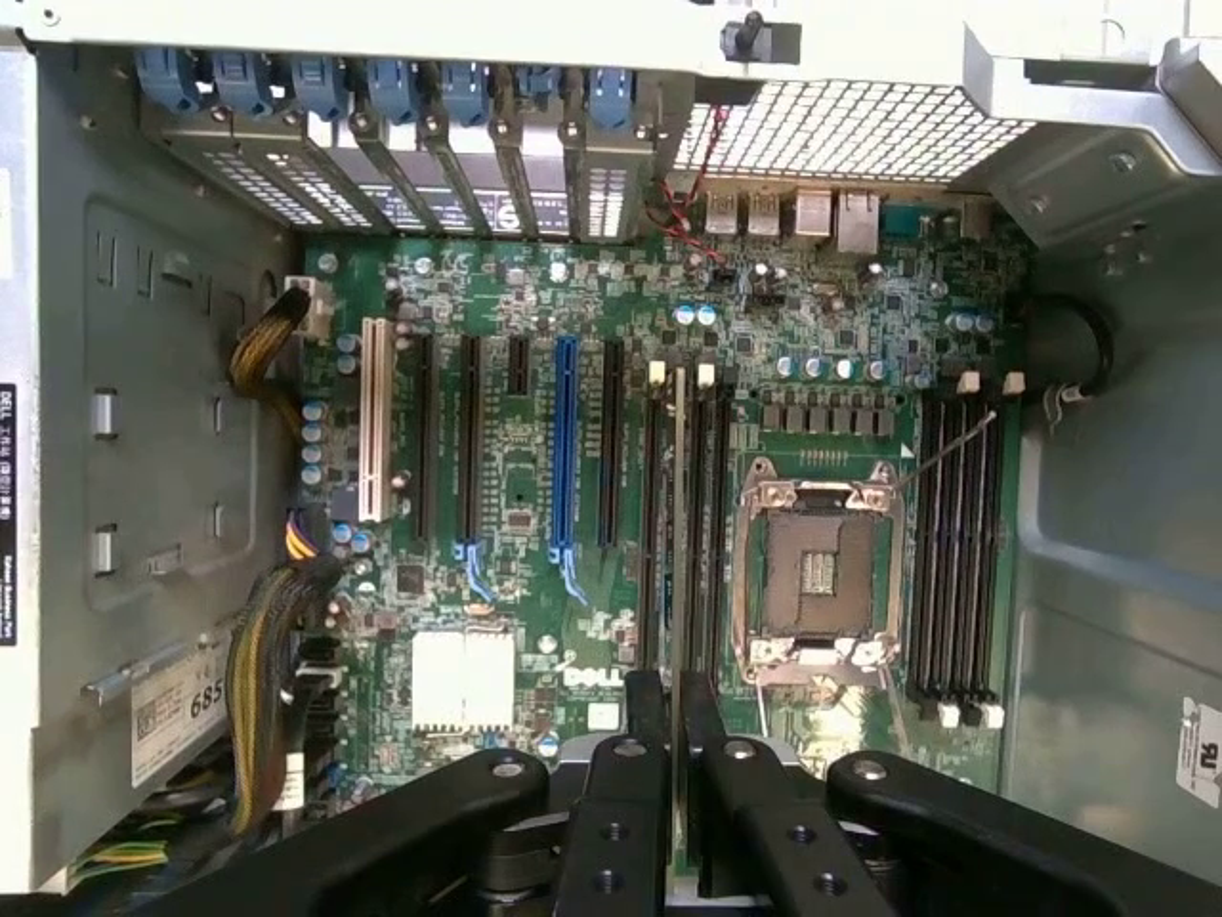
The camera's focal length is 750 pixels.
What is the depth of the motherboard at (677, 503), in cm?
32.8
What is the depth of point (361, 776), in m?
0.336
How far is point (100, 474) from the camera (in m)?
0.205
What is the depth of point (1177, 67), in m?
0.195
